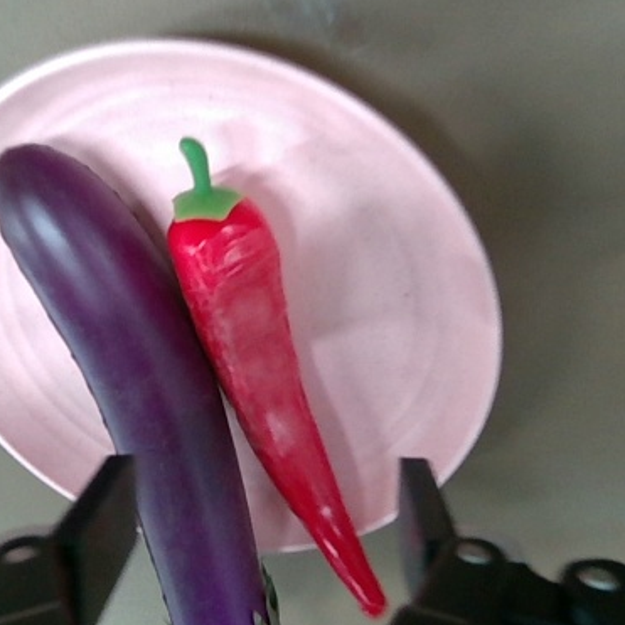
Question: For alignment with the pink plate located at x=403, y=267, what lateral step should the arm take?
Answer: 4.1 centimeters to the right, roughly.

Question: How far does the arm still need to advance before the fingertips are even with the pink plate located at x=403, y=267?
Answer: Approximately 5.3 centimeters.

Question: From the wrist camera's point of view, how high or low is the pink plate located at x=403, y=267 relative to the gripper's aim?
Answer: A correction of 4.9 centimeters up.

